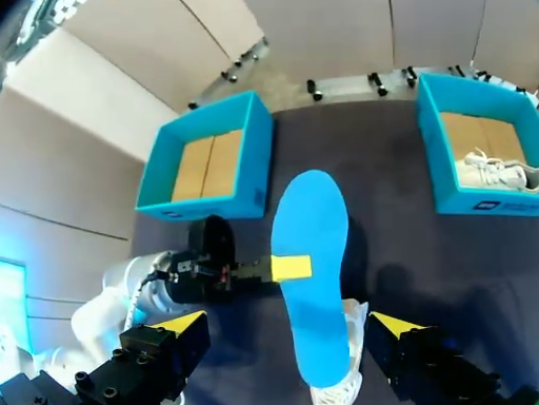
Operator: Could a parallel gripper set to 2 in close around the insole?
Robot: No.
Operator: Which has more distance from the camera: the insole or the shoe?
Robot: The shoe.
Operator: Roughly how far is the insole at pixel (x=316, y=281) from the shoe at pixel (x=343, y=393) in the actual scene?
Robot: 10.5 in.
